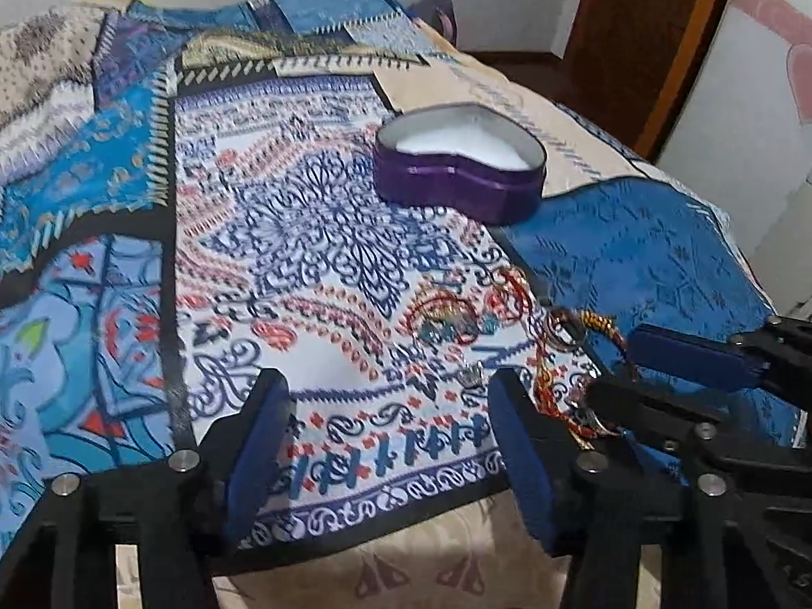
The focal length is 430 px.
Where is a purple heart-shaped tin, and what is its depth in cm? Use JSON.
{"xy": [466, 159], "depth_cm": 22.0}
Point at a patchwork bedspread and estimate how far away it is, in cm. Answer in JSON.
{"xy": [173, 222], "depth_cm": 20.5}
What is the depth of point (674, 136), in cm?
104.3
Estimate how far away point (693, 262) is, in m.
0.22
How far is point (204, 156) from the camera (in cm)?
26.4
